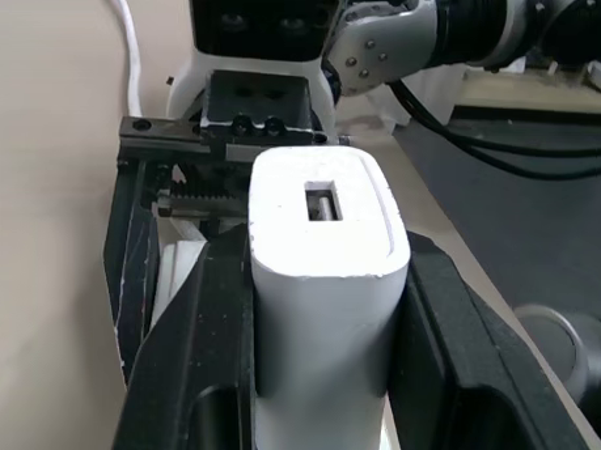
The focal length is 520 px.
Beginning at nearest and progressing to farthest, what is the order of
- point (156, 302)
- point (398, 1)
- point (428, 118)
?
point (156, 302) → point (398, 1) → point (428, 118)

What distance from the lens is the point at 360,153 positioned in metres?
0.092

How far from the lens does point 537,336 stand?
0.395 m

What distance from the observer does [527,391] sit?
0.064m

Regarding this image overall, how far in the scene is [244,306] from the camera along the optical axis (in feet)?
0.232

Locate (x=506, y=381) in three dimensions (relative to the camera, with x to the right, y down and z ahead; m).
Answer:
(0.024, 0.019, 0.064)

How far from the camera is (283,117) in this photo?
169mm

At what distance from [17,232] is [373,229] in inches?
7.36

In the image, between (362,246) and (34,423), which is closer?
(362,246)

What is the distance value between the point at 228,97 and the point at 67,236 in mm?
98

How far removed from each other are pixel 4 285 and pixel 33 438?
6.4 centimetres

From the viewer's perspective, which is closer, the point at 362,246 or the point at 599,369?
the point at 362,246

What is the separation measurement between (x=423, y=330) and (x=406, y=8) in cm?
22.9

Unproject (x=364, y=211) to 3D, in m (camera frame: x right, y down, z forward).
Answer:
(0.010, -0.002, 0.079)

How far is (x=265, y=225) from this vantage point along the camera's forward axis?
7.6cm

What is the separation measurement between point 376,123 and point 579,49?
0.396 ft

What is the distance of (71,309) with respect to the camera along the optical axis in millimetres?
185

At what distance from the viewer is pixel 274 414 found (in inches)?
3.33

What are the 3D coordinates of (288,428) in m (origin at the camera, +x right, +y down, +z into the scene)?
(-0.002, 0.033, 0.086)

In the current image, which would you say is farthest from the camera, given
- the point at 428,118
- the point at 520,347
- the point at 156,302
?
the point at 428,118

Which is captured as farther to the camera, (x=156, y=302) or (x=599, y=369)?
(x=599, y=369)

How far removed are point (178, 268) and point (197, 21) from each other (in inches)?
2.89

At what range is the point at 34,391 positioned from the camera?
16.0 cm
